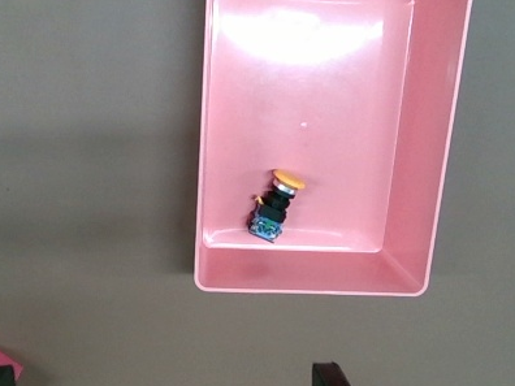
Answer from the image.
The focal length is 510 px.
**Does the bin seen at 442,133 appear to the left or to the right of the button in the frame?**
right

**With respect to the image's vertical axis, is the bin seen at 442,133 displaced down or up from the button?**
up

